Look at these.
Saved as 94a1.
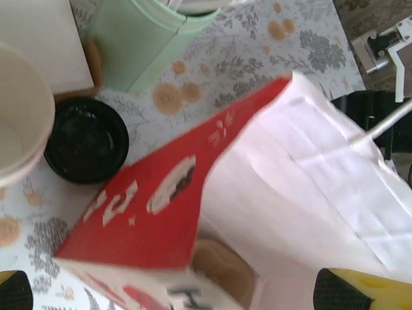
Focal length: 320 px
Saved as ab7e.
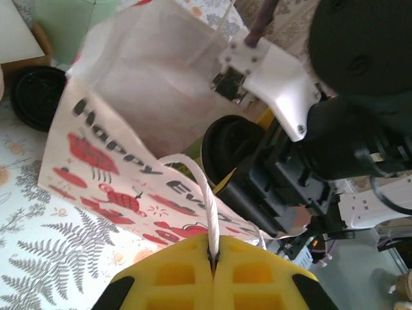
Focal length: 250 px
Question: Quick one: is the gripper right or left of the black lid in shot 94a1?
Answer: right

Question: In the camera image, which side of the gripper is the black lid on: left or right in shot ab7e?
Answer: left

